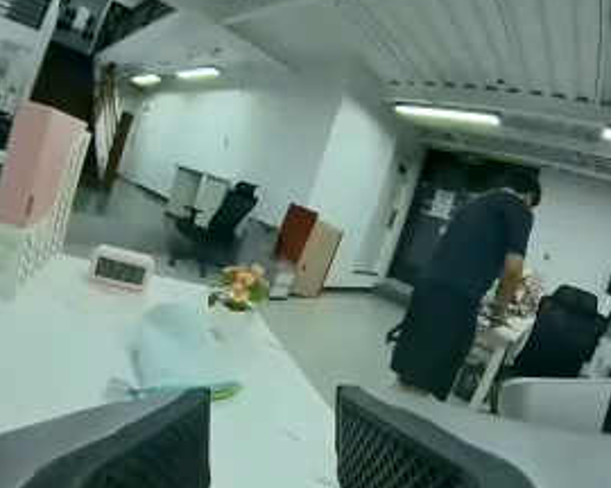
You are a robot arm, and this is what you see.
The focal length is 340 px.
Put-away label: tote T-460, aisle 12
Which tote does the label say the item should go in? The item should go in tote T-460.
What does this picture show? It shows an office with a white desk in the foreground and a person in dark clothes leaning over another desk in the background.
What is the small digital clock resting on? The white desk
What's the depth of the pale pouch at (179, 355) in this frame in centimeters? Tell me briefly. Depth: 48 cm.
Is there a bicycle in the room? No, there is no bicycle in view.
